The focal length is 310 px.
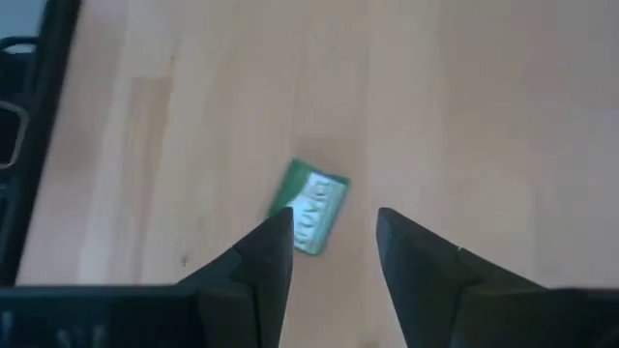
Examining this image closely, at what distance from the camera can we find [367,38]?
213 millimetres

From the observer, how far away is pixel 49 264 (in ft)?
0.700

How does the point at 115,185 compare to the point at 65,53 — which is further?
the point at 65,53

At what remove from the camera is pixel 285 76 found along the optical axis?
0.216 meters

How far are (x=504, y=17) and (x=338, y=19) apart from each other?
0.354 feet

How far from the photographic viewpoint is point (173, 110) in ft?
0.734

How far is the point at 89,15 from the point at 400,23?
0.247 metres

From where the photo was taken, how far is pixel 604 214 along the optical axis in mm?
171

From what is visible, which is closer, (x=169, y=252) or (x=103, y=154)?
(x=169, y=252)

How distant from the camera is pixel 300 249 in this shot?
0.618ft

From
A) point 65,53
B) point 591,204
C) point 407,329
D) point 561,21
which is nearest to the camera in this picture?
point 407,329

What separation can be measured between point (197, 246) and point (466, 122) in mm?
187

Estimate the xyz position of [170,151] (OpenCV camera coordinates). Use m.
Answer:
(-0.095, -0.016, 0.217)

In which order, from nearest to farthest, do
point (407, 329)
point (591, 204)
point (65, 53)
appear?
1. point (407, 329)
2. point (591, 204)
3. point (65, 53)

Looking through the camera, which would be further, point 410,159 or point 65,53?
point 65,53

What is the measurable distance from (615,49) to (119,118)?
0.329 meters

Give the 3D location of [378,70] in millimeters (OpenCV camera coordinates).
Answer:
(48, -69, 207)

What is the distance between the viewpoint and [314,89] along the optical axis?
0.211 metres

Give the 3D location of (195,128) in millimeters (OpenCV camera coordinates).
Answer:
(-77, -32, 218)

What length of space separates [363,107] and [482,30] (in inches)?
3.66

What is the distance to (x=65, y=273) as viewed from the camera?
210 millimetres

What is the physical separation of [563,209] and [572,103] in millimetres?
64

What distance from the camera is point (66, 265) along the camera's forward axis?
21.2 cm
